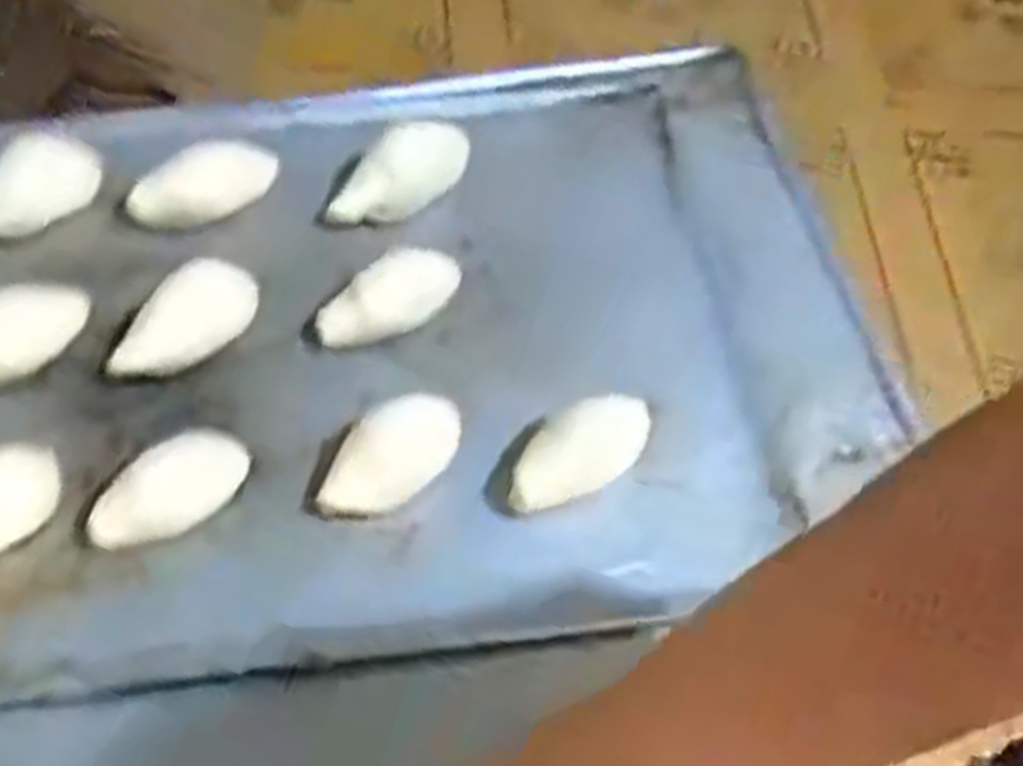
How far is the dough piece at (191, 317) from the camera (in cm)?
59.8
